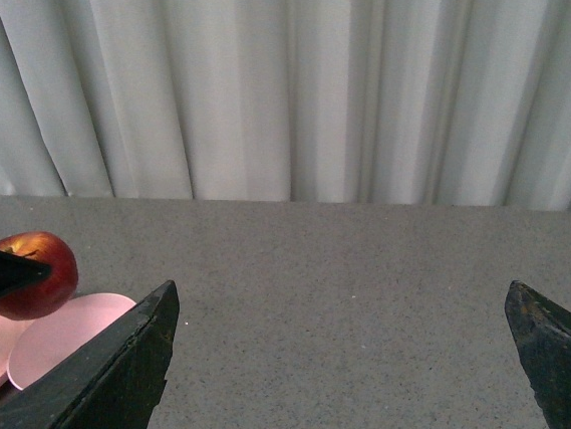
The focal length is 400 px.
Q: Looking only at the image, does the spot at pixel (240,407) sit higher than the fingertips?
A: no
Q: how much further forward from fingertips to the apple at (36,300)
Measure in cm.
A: 16.9 cm
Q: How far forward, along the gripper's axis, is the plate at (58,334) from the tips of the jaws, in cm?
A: 22.1 cm
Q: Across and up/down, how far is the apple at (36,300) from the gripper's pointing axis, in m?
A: left by 0.231 m, then down by 0.170 m
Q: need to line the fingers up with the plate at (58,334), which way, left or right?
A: left
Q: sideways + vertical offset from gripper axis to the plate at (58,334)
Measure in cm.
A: left by 27.1 cm, then down by 26.9 cm
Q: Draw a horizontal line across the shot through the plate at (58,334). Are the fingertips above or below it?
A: above
